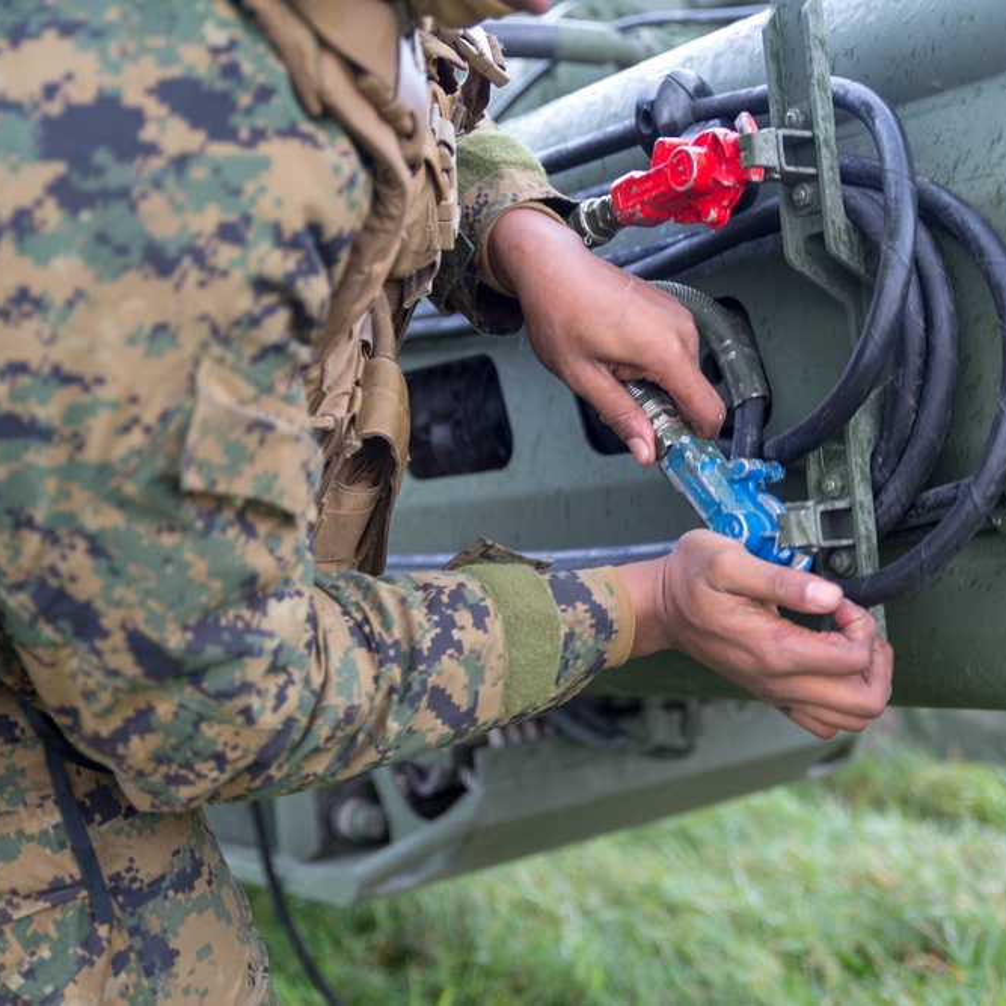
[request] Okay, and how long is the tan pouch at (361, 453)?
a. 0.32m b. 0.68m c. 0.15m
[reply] c
